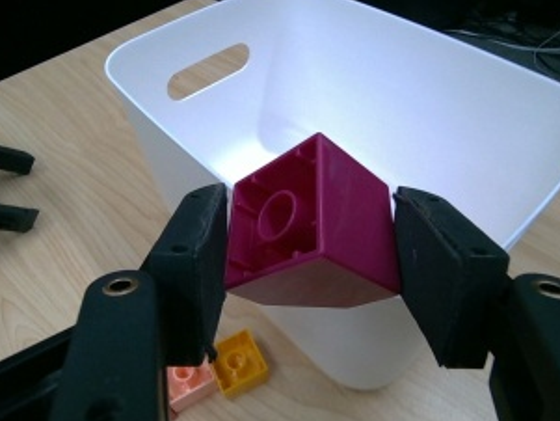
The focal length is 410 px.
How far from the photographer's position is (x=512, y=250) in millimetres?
328

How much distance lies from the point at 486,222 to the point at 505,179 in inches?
1.65

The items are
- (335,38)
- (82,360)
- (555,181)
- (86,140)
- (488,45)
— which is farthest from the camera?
(488,45)

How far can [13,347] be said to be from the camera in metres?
0.293

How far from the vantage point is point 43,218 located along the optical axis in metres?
0.369

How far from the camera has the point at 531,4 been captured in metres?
1.752

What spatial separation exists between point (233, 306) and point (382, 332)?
15.2 centimetres

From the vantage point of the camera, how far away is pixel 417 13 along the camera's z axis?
155.9cm

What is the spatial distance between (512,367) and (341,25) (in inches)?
11.82

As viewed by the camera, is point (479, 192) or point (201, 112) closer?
point (479, 192)

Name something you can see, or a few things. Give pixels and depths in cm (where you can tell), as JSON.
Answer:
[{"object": "peach brick", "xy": [192, 382], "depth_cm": 25.4}, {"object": "yellow brick", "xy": [240, 362], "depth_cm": 26.6}, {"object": "magenta brick", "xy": [313, 228]}]

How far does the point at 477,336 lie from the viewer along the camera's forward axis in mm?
75

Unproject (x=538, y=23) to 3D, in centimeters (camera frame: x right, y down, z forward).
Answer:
(116.0, -83.9, 179.2)

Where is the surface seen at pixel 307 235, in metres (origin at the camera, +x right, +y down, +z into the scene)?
(0.006, 0.005, 0.089)

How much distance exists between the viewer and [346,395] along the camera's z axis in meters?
0.264

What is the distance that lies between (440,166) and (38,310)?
1.087 feet

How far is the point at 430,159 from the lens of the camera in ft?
1.043

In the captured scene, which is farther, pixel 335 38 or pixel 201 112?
pixel 201 112
